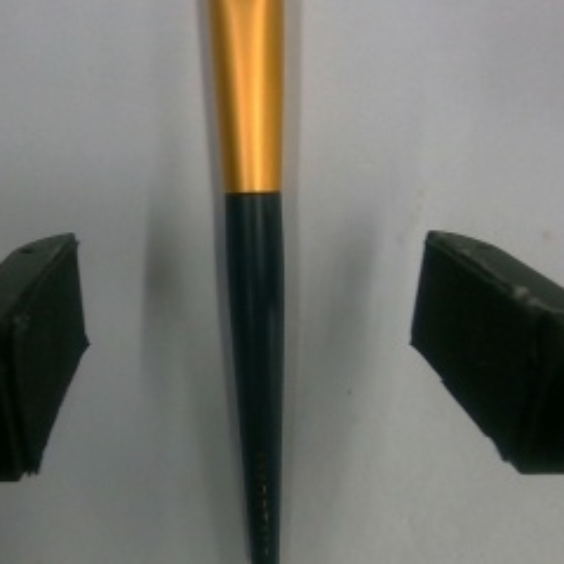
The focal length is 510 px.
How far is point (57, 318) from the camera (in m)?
0.09
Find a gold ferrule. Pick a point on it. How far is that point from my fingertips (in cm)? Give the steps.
Where the fingertips would meet: pixel (253, 321), depth: about 11.2 cm
Gold ferrule: pixel (236, 27), depth: about 10.2 cm
Forward = object depth - fingertip depth = 10.2 - 11.2 = -1.0 cm
Right of the fingertips: about -0.4 cm
Down from the fingertips: about -6.0 cm
Straight-line distance = sqrt(forward^2 + right^2 + down^2) = sqrt((-1.0)^2 + (-0.4)^2 + (-6.0)^2) = 6.1 cm
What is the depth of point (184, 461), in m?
0.13
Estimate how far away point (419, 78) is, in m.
0.11
